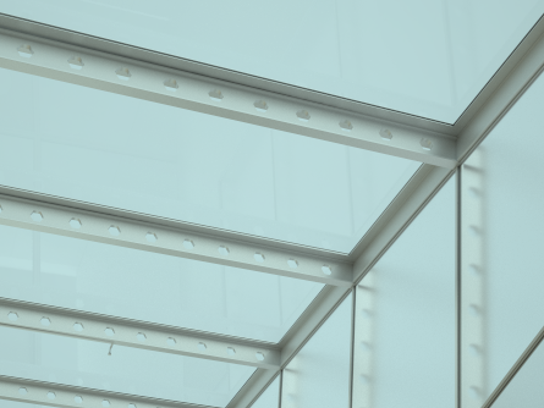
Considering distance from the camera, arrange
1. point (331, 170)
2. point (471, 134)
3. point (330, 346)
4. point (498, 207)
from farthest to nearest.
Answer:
1. point (330, 346)
2. point (331, 170)
3. point (471, 134)
4. point (498, 207)

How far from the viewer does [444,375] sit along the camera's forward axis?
6972 mm

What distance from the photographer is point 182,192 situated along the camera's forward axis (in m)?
8.36

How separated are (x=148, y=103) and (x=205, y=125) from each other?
434mm

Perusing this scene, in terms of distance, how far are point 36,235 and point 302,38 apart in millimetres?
2968

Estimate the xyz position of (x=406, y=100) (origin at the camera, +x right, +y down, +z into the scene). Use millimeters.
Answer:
(881, -625, 7548)

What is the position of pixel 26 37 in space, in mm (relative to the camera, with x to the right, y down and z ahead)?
(-1486, -944, 6969)

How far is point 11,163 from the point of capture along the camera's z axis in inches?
317

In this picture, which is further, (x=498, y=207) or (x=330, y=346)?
(x=330, y=346)

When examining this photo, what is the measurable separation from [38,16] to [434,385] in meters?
3.33

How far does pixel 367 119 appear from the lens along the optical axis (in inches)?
301

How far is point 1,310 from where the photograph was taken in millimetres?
9682

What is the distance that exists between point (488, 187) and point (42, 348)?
5.17 m

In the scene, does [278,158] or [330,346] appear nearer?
[278,158]

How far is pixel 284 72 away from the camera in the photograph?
7.31 metres

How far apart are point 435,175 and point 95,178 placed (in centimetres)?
248

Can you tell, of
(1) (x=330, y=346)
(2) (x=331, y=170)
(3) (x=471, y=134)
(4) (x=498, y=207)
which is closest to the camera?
(4) (x=498, y=207)

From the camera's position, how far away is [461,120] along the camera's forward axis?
7702 millimetres

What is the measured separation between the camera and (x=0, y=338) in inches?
407

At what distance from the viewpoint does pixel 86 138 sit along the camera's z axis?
7835 millimetres

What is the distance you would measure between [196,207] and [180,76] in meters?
1.48

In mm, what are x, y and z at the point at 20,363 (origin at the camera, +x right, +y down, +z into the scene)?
(-2597, 1549, 10804)

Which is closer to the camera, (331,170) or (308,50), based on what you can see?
(308,50)
